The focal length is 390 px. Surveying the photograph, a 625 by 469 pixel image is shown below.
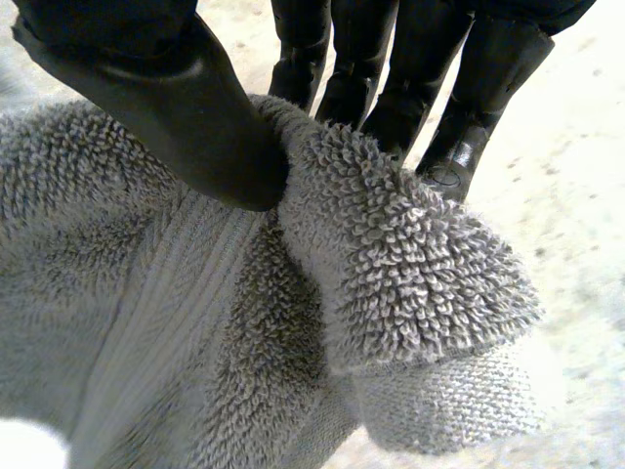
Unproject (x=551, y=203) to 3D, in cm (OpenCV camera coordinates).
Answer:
(32.1, -3.7, 50.6)

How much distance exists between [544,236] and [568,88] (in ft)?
0.715

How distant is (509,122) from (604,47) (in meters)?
0.180

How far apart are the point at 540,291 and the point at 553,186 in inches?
5.62

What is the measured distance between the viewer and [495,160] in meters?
0.521

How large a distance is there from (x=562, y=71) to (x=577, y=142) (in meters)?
0.106

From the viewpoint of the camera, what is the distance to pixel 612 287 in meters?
0.483

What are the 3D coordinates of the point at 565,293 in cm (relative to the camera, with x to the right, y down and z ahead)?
(32.7, 7.9, 48.5)

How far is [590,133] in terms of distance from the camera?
52.0cm

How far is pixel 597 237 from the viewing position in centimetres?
49.5

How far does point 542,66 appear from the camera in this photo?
541 millimetres

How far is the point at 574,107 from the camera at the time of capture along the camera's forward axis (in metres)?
0.528

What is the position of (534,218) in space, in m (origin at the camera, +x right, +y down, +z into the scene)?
(0.297, -0.017, 0.504)

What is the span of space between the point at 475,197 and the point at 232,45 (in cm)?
42.0

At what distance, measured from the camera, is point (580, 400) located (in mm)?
464

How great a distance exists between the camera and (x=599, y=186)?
1.662ft

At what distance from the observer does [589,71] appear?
0.536 m

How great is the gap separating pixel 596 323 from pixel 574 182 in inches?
7.26
